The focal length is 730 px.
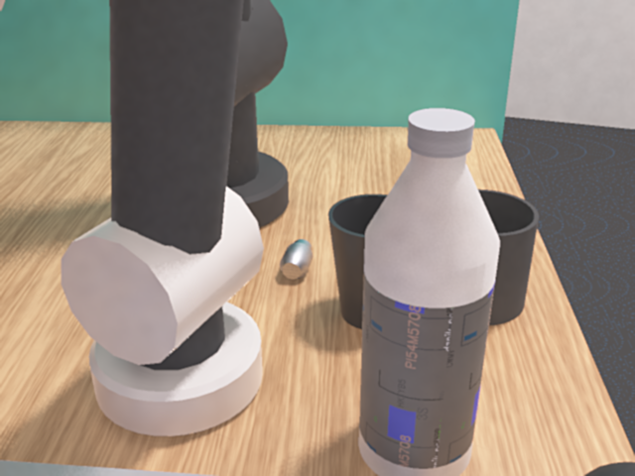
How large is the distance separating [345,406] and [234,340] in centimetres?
8.2

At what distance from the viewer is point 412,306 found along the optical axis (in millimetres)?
349

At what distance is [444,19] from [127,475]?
624mm

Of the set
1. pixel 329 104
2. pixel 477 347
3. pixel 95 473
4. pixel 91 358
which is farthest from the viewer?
pixel 329 104

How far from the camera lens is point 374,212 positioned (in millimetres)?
545

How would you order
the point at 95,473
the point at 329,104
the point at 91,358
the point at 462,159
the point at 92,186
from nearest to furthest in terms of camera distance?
the point at 462,159
the point at 95,473
the point at 91,358
the point at 92,186
the point at 329,104

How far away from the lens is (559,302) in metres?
0.564

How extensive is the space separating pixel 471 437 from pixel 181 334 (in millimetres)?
172

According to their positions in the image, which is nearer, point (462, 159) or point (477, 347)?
point (462, 159)

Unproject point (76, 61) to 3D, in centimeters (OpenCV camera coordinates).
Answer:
(-28.9, -21.2, 87.9)

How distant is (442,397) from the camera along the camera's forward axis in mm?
375

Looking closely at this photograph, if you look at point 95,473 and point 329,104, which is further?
point 329,104

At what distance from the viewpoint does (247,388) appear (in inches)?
17.91

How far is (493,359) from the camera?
0.505m

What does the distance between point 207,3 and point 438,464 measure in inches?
10.46

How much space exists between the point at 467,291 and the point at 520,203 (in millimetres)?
225

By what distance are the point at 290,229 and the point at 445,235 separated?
0.343 m

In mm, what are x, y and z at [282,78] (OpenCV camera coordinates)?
(-42, -191, 875)

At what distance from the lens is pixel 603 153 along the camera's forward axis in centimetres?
272.2

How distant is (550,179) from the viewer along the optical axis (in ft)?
8.260

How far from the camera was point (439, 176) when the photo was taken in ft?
1.099

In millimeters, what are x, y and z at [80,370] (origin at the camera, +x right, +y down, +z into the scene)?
(-161, 90, 496)

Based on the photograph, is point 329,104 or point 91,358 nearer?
point 91,358
